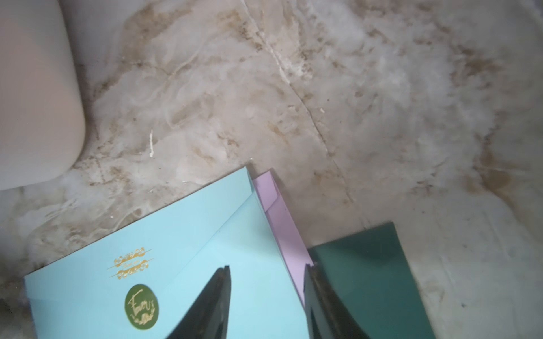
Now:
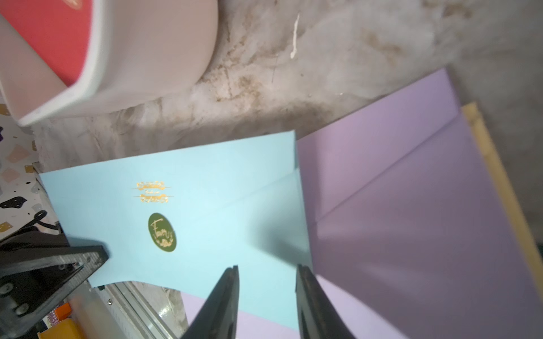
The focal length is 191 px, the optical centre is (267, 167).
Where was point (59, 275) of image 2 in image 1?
out of view
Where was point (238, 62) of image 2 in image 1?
[108, 155]
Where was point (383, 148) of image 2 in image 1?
[215, 214]
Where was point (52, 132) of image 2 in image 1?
out of view
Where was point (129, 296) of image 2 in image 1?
out of view
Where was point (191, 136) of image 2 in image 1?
[63, 217]
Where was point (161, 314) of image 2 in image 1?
out of view
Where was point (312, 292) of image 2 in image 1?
on the gripper
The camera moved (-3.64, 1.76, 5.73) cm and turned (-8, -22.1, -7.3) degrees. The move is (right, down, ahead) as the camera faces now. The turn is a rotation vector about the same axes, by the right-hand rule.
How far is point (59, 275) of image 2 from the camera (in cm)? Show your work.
Match in image 1: out of view, so can't triangulate
Depth ≈ 17.0 cm
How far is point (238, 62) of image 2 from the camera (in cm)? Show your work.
Match in image 1: (108, 155)
Lens distortion: small, but non-square pixels can throw off triangulation
Depth ≈ 11.5 cm
